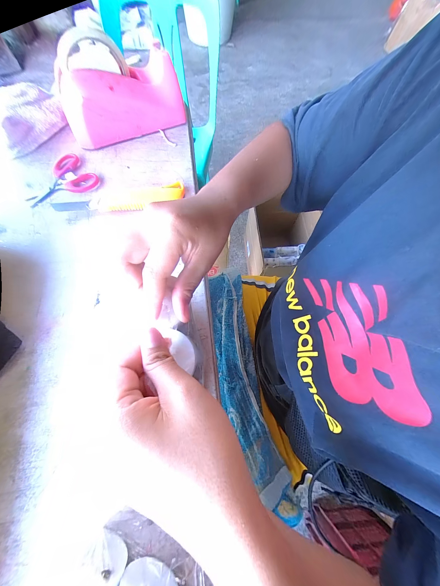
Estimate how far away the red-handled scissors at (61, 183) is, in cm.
32.8
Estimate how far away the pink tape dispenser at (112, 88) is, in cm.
32.2
